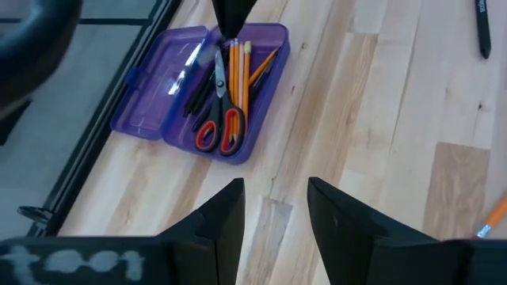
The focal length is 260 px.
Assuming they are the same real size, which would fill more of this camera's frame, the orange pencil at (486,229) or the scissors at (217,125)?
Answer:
the orange pencil
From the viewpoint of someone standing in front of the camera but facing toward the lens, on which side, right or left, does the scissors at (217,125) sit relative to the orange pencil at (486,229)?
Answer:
right
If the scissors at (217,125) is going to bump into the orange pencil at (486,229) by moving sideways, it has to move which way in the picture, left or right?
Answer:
right
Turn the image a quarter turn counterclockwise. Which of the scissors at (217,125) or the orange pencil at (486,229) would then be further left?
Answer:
the scissors
